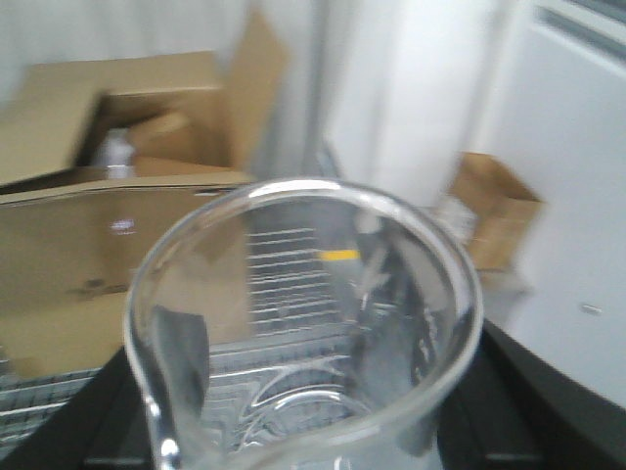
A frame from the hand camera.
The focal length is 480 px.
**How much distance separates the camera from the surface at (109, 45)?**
About 1.286 m from the camera.

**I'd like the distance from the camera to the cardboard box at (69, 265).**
Depth: 0.865 m.

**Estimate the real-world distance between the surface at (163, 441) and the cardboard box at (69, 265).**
Close to 0.888 m.

